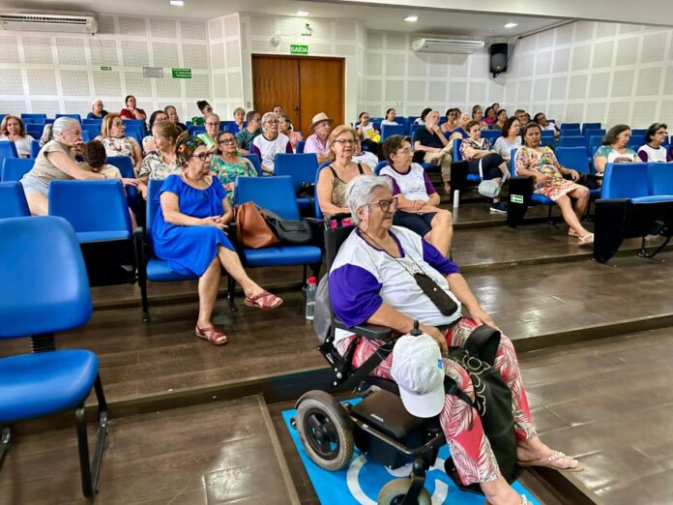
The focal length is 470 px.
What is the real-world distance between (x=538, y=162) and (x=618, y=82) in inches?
267

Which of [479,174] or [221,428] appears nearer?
[221,428]

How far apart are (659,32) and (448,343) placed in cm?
999

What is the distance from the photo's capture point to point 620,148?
4977 millimetres

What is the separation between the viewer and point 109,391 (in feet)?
6.79

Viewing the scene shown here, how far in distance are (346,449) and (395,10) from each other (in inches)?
372

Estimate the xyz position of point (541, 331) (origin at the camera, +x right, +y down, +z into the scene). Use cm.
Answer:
(118, 45, 271)

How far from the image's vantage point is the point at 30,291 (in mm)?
1703

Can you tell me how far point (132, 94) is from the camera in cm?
1023

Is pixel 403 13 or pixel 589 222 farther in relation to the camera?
pixel 403 13

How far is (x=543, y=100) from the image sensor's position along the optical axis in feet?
38.5

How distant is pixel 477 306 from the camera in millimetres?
1948

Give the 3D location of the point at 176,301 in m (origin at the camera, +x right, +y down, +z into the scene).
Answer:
(-1.06, 0.32, 3.12)

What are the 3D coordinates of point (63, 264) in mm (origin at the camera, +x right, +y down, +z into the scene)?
(-1012, 45, 1745)

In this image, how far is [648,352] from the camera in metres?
2.64

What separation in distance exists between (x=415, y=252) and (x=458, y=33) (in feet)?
37.8

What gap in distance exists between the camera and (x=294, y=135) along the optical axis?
6.41 m

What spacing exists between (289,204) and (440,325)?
1777 millimetres

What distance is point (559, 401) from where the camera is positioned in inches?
85.1

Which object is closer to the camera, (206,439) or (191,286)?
(206,439)

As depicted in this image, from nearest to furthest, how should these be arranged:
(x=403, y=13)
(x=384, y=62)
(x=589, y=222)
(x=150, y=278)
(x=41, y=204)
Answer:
1. (x=150, y=278)
2. (x=41, y=204)
3. (x=589, y=222)
4. (x=403, y=13)
5. (x=384, y=62)

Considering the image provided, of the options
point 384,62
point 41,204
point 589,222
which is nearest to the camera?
point 41,204

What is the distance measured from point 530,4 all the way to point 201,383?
24.1 ft
